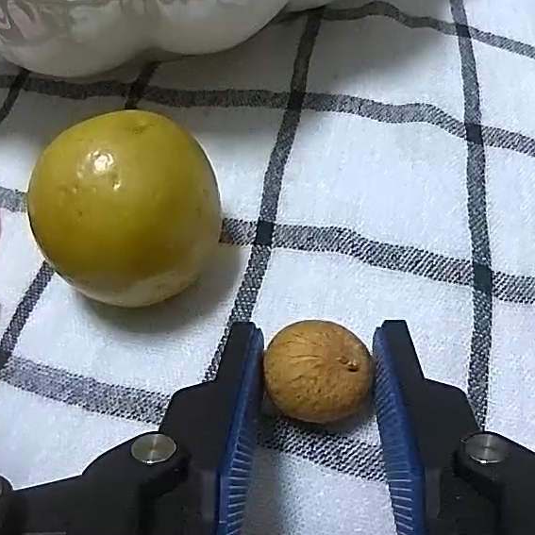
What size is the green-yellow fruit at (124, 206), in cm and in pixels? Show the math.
True size ≈ 4.5 cm
Endpoints: (95, 118), (156, 302)
Size in the image = √((156 - 95)² + (302 - 118)²) = 194 px
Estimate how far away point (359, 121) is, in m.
0.18
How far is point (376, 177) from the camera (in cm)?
16.5
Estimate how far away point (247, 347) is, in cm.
10.9
